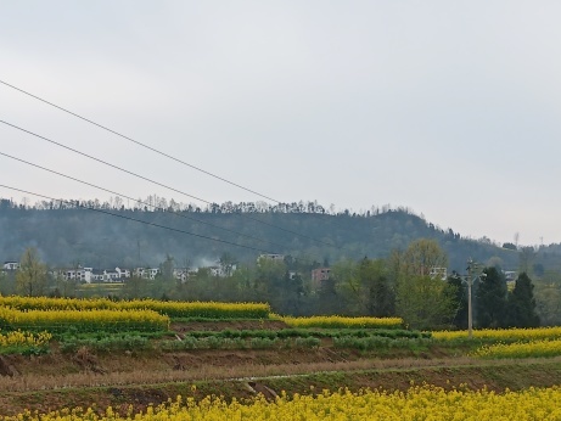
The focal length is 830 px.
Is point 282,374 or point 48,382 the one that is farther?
point 282,374

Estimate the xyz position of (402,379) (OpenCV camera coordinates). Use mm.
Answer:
(4175, 5836, 28607)

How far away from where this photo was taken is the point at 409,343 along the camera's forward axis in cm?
4684

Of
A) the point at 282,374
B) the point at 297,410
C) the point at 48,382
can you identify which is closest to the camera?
the point at 297,410

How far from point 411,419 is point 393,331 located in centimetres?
3940

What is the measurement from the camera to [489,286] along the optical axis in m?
80.8

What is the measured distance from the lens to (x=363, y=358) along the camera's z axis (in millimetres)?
41795

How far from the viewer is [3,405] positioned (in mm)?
18499

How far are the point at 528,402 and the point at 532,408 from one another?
108 centimetres

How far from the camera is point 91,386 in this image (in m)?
21.5

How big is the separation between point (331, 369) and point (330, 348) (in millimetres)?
11783

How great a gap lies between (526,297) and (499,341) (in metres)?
25.7

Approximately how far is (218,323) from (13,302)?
38.6 feet

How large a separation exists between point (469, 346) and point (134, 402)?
118ft

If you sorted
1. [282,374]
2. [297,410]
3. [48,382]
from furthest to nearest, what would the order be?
[282,374], [48,382], [297,410]

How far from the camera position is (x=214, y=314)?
51.1 m

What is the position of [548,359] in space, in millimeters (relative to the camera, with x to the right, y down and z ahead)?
(11846, 6701, 37533)

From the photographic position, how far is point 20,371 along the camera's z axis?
2621 cm

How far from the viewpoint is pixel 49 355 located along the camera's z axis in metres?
28.2

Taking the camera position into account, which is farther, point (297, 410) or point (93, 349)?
point (93, 349)

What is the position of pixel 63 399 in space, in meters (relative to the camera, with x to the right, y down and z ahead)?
(-5.31, 4.64, 19.73)

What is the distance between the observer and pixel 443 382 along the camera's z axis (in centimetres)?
2861
